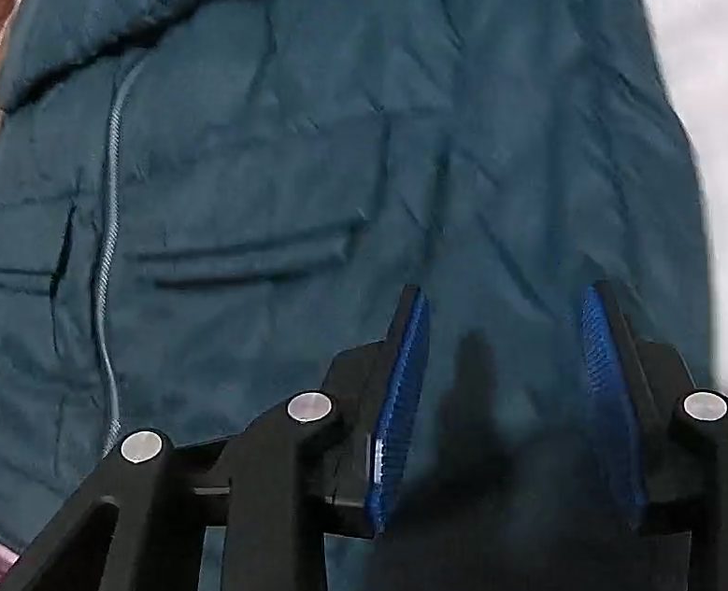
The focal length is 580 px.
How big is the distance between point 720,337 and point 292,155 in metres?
0.191

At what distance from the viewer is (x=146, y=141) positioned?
1.036ft

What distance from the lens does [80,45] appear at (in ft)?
1.139

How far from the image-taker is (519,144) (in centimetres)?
19.2

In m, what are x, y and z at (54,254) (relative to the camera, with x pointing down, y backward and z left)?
(-0.014, -0.348, 0.214)

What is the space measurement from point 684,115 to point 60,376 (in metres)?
0.352

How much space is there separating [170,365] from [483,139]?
0.584 ft

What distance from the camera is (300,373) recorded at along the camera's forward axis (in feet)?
0.728

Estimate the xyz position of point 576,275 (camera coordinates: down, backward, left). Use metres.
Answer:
(-0.005, -0.164, -0.064)

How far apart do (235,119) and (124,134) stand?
0.099m

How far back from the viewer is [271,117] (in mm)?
266

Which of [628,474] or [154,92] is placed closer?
[628,474]

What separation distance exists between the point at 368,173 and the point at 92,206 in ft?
0.691

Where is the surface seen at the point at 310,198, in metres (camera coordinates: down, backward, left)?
(-0.040, -0.240, 0.023)

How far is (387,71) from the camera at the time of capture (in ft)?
0.768

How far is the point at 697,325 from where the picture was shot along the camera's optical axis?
0.141 m

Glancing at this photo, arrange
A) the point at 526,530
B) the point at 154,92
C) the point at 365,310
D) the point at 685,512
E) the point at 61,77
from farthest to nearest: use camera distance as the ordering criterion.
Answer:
the point at 61,77, the point at 154,92, the point at 365,310, the point at 526,530, the point at 685,512

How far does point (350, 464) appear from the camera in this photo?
8.0 cm

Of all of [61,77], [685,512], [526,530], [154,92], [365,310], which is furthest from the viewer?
[61,77]

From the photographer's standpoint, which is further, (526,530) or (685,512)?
(526,530)

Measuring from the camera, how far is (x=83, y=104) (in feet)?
1.201

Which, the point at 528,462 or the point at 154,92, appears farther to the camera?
the point at 154,92

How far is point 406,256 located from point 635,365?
12.7 centimetres
